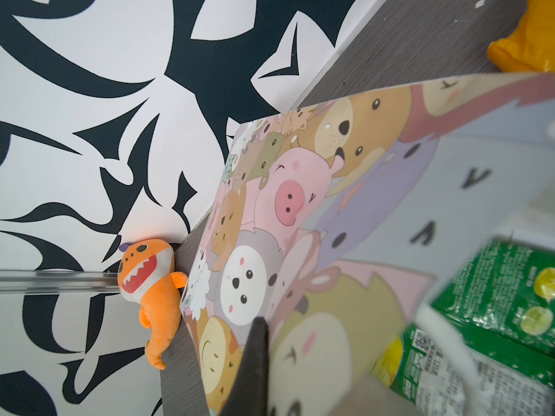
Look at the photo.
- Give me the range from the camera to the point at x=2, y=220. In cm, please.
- 35.7 centimetres.
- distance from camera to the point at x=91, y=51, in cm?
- 25.5 centimetres.
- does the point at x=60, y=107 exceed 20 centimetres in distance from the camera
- Yes.
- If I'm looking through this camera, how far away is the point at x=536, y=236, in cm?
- 15.6 centimetres.
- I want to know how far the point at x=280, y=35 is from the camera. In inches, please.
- 12.6 inches.
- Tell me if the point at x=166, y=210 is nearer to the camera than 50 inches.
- Yes.
